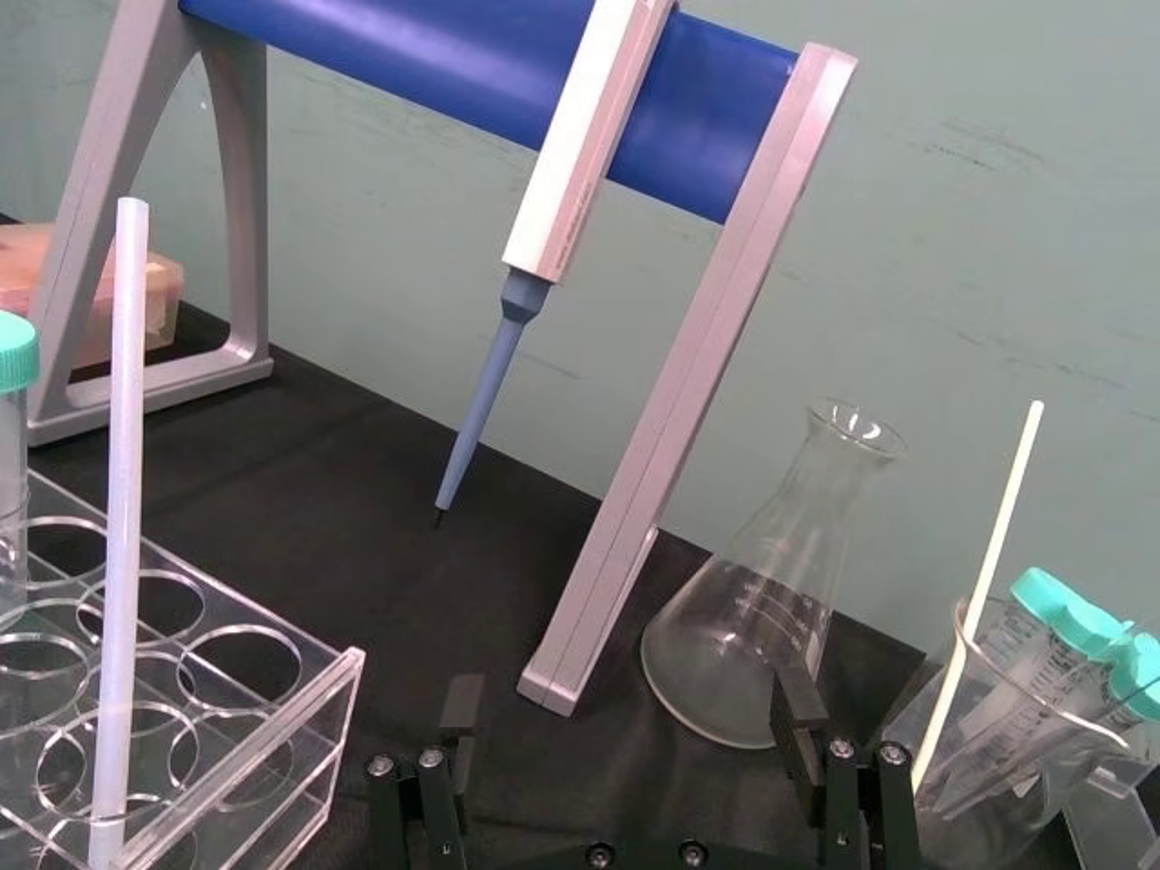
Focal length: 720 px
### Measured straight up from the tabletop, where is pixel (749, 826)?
About 0.0 centimeters.

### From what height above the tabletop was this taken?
About 23.2 centimeters.

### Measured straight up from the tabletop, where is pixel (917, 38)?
About 34.5 centimeters.

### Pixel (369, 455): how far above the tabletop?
About 0.0 centimeters.

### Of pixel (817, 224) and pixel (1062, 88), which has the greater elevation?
Pixel (1062, 88).

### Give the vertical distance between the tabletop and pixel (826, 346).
About 10.3 centimeters.

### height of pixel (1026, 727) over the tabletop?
About 8.1 centimeters.

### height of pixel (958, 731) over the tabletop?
About 6.1 centimeters.

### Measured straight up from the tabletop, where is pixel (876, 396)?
About 7.9 centimeters.

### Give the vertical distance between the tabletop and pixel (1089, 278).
About 23.0 centimeters.

